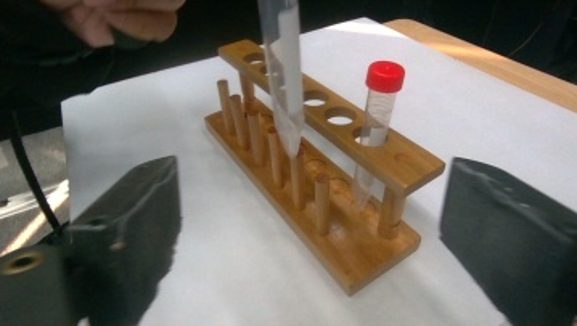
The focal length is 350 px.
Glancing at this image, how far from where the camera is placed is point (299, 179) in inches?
9.95

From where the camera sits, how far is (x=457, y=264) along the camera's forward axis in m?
0.253

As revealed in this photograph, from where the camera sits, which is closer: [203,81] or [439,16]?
[203,81]

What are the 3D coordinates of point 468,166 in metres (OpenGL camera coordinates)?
(0.045, -0.001, -0.088)

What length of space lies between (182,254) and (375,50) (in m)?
0.404

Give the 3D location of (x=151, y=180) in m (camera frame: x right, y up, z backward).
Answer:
(-0.030, -0.004, -0.076)

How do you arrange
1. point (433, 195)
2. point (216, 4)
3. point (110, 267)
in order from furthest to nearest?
point (216, 4)
point (433, 195)
point (110, 267)

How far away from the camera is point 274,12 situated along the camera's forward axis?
14.0 cm

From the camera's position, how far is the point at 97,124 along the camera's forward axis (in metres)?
0.407

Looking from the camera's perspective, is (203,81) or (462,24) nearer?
(203,81)

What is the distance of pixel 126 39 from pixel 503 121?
1.213ft

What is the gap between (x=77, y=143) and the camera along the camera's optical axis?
38.2 centimetres

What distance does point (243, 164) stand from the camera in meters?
0.324

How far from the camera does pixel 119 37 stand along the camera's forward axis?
0.216 metres

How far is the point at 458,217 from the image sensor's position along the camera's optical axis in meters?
0.086

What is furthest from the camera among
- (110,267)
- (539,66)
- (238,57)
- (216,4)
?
(539,66)

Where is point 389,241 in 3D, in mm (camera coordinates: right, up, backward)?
(72, -56, -252)

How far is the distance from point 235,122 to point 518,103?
0.321 metres

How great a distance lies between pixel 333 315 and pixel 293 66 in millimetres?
162

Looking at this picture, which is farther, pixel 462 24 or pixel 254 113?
pixel 462 24

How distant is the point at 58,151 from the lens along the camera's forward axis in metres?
1.398

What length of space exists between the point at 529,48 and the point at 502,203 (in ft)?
5.235

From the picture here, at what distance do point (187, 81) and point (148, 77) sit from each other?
0.062 m
